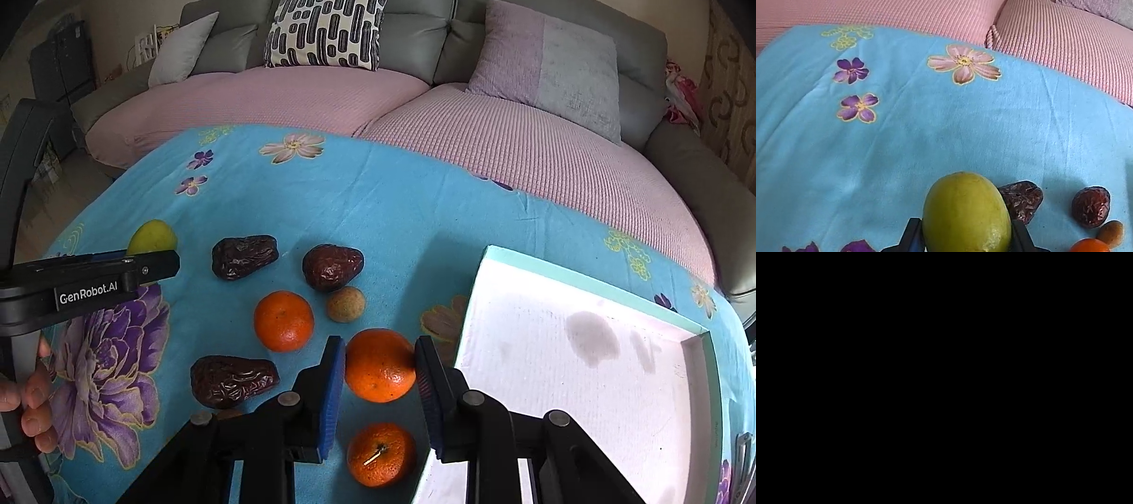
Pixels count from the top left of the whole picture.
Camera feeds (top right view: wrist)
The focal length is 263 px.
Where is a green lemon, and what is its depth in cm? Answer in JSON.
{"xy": [966, 233], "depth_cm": 9.4}
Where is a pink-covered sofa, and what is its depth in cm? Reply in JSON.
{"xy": [873, 0], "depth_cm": 40.7}
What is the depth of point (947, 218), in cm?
9.7
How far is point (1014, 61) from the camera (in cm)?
32.3
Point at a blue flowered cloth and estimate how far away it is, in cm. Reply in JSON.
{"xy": [830, 163], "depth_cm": 19.4}
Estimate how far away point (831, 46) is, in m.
0.28
